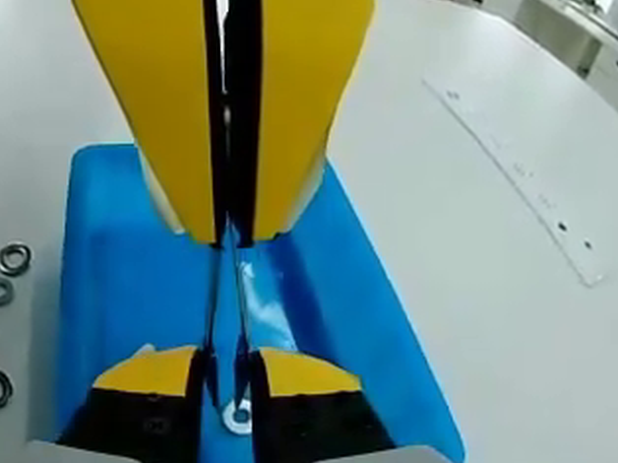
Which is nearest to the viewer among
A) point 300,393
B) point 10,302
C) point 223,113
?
point 223,113

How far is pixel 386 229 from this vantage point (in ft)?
0.862

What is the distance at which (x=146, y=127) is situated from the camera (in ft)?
0.189

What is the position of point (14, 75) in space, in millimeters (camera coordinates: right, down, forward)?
(-241, -123, 263)

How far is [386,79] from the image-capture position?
41.9 cm

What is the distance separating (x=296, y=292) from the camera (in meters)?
0.207

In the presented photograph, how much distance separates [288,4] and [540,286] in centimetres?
27.9

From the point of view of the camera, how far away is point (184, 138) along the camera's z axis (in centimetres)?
6.0

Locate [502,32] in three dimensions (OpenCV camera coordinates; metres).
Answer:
(0.468, -0.426, 0.808)

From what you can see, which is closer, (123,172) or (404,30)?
(123,172)

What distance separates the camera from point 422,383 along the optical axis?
0.453 feet

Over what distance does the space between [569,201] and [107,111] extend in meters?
0.423

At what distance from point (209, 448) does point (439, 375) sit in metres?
0.118

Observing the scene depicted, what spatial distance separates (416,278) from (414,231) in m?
0.039

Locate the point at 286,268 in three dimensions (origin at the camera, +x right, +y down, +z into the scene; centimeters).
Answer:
(-1.1, 1.9, 21.5)

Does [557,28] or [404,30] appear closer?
[404,30]

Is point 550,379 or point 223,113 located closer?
point 223,113

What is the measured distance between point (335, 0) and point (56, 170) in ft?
0.725

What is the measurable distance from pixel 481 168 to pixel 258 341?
261 mm

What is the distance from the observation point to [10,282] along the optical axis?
0.162 meters

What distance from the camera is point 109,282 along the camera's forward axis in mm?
179

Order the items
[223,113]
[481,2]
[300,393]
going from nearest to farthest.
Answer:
[223,113]
[300,393]
[481,2]

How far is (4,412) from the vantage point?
0.124m
